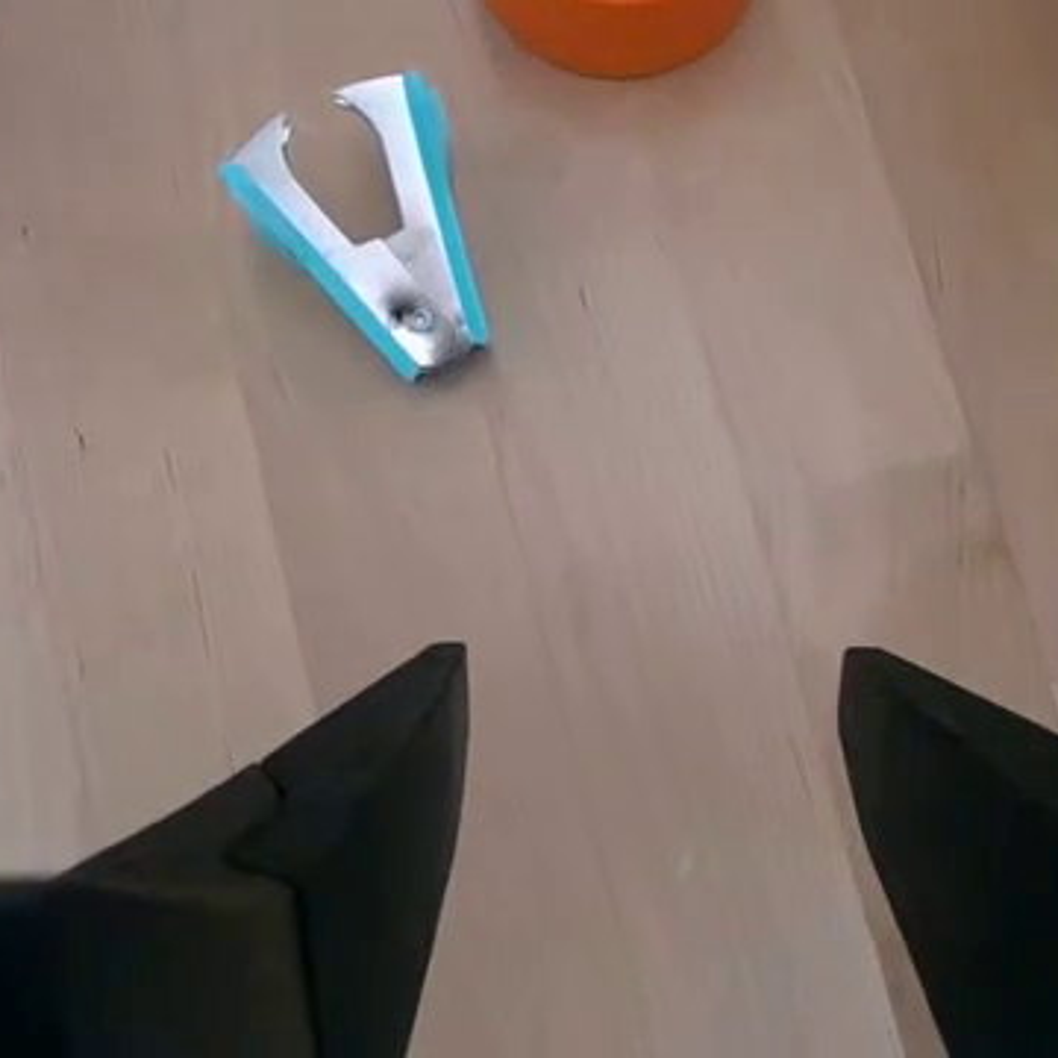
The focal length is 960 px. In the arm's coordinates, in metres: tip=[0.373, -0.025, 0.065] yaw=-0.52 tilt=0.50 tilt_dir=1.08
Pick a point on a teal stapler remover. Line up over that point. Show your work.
Teal stapler remover: pixel (374, 263)
Where the gripper would land: (635, 677)
Offset right in the image: about -0.050 m
Offset up in the image: about 0.079 m
Image right, in the arm's axes = (cos(yaw), sin(yaw)) = (cos(-0.52), sin(-0.52)) = (0.868, -0.497)
Image up, in the arm's axes = (-sin(yaw), cos(yaw)) = (0.497, 0.868)
Move = offset right * image right + offset up * image up = -0.050 * (0.868, -0.497) + 0.079 * (0.497, 0.868) = (-0.004, 0.093) m
Target = tip + move = (0.373, -0.025) + (-0.004, 0.093) = (0.369, 0.068) m
Length of the move = sqrt((-0.004)^2 + 0.093^2) = 0.093 m
Already lined up (within 0.02 m)? 0.093 >= 0.02, so no
